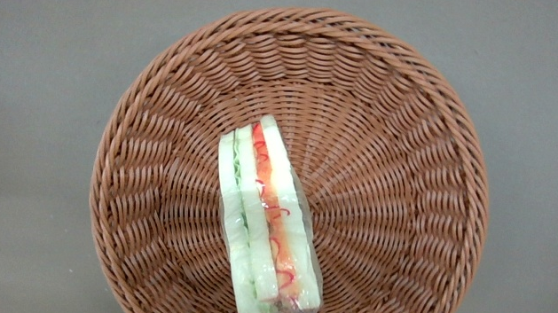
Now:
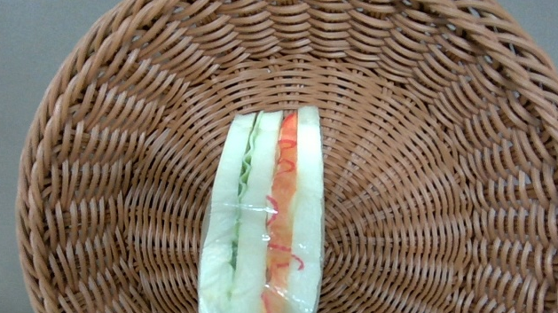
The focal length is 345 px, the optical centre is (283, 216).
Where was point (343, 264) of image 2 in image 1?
[325, 219]
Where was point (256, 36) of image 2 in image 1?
[221, 79]
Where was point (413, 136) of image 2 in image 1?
[347, 116]
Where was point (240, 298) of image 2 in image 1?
[256, 240]
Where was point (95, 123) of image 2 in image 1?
[130, 166]
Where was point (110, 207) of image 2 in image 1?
[151, 223]
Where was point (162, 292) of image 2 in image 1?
[202, 276]
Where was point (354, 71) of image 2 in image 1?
[294, 83]
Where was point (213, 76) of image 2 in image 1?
[199, 113]
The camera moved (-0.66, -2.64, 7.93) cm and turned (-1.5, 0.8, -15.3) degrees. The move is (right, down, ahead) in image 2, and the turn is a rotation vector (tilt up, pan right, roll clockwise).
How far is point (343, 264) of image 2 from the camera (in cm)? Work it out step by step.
Match in image 1: (325, 219)
Lens distortion: small
With the camera's turn undone = (325, 219) rotated by (1.5, -0.8, 15.3) degrees = (319, 220)
Shift in y = 220 - 264 = -44 px
Pixels from centre = 220 - 216 = 4 px
Depth = (focal length * move down - pixels from centre * move ahead) / shift = (345 * (-2.64) - 4 * 7.93) / (-44) = (-910.8 - 31.72) / (-44) = -942.52 / (-44) = 21.4 cm
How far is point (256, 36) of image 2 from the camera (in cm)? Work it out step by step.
Match in image 1: (221, 79)
Lens distortion: small
With the camera's turn undone = (221, 79) rotated by (1.5, -0.8, 15.3) degrees = (255, 56)
Shift in y = 56 - 36 = 20 px
Pixels from centre = 56 - 216 = -160 px
Depth = (focal length * move down - pixels from centre * move ahead) / shift = (345 * (-2.64) - (-160) * 7.93) / 20 = (-910.8 - (-1268.8)) / 20 = 358 / 20 = 17.9 cm
